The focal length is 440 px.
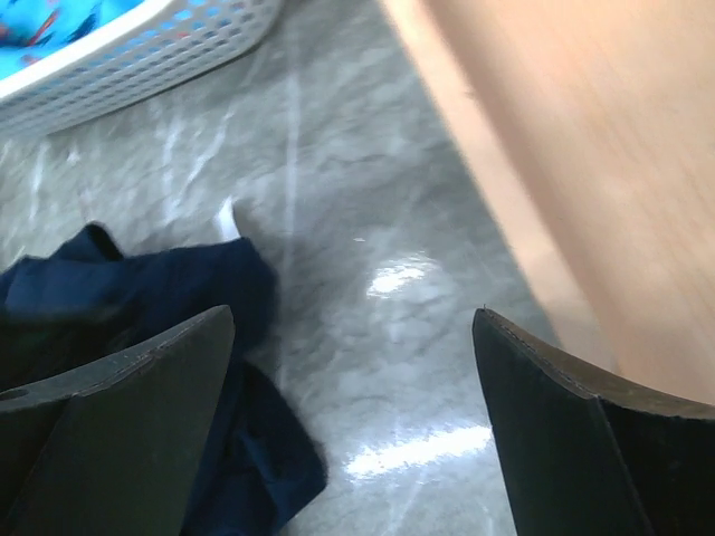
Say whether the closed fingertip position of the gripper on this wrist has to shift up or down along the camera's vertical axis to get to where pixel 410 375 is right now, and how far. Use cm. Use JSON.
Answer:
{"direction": "down", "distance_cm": 4.3}

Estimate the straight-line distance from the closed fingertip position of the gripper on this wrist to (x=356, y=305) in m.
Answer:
0.11

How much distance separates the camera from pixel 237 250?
0.839 feet

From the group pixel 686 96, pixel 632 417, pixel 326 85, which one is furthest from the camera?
pixel 326 85

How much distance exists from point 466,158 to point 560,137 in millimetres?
63

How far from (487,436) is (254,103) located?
249 millimetres

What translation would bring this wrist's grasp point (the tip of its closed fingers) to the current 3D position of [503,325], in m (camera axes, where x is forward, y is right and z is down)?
(-0.026, 0.044, -0.002)

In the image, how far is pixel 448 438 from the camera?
234 millimetres

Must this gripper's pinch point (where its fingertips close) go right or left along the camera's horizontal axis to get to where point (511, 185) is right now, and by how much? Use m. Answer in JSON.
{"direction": "right", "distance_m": 0.064}

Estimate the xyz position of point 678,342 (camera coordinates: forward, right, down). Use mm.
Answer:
(192, 138, 34)

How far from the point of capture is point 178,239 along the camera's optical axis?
312 millimetres

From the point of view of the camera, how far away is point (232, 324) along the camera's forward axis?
15.3 centimetres

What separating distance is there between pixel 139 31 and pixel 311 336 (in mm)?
187

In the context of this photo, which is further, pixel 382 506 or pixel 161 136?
pixel 161 136

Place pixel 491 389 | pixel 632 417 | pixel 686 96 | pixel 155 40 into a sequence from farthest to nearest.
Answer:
1. pixel 155 40
2. pixel 686 96
3. pixel 491 389
4. pixel 632 417

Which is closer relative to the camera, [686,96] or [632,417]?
[632,417]

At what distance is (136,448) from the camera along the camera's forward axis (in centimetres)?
9.0

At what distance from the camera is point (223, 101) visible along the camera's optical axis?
301 mm

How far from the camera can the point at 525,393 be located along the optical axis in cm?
10.1

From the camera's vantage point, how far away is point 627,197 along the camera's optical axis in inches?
7.98

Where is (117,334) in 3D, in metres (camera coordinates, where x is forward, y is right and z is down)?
(0.217, -0.124, 0.034)

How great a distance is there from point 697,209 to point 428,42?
5.51 inches

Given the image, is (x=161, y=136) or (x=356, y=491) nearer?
(x=356, y=491)

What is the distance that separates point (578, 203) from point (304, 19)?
202 millimetres

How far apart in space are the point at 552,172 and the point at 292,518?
0.820ft

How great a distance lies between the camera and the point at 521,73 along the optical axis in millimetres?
223

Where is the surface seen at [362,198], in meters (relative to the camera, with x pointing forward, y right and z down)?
(0.259, -0.002, -0.040)
